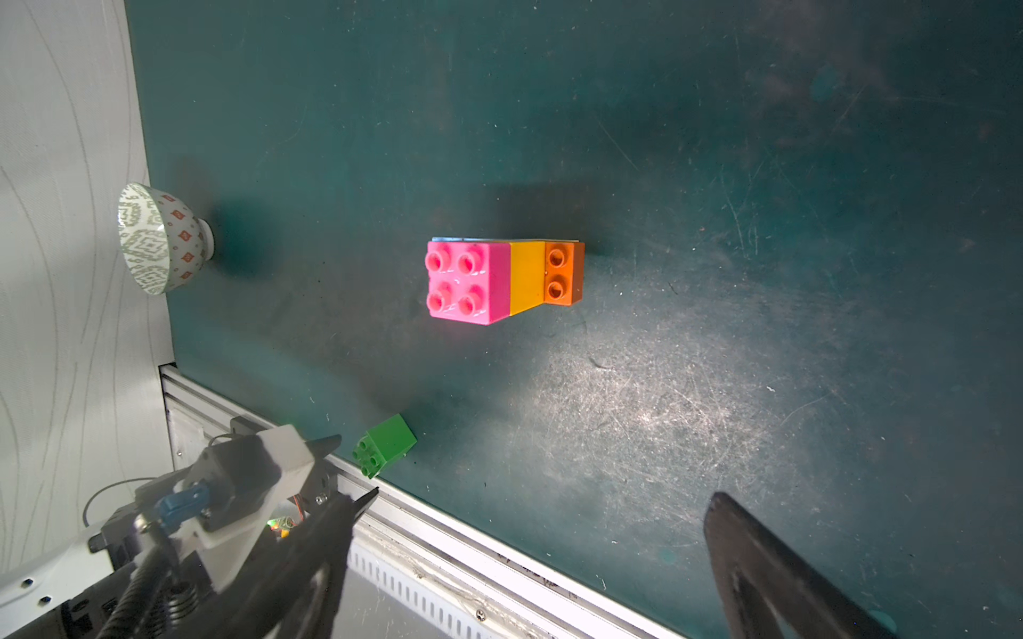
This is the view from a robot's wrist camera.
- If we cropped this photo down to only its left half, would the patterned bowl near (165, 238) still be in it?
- yes
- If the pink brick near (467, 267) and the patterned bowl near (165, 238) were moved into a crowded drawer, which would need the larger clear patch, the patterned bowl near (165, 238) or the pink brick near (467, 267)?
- the patterned bowl
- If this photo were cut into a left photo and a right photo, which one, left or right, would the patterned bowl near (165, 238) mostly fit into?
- left
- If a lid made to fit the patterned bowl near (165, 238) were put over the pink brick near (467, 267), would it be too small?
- no
